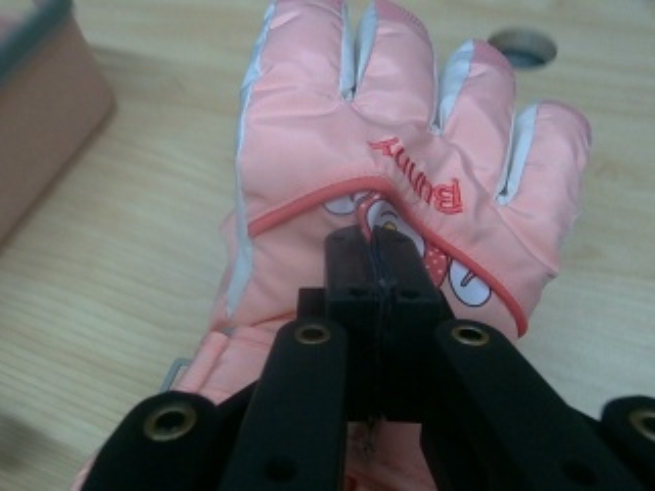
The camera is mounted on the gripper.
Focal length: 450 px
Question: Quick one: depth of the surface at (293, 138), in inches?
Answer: 4.6 inches.

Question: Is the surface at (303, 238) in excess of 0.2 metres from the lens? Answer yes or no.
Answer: No.

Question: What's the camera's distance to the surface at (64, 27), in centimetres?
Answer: 26.1 centimetres.

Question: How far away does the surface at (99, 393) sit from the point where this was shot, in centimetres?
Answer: 21.6 centimetres.

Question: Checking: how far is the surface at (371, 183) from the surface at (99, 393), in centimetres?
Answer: 18.4 centimetres.

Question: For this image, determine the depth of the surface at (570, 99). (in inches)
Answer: 11.7 inches.

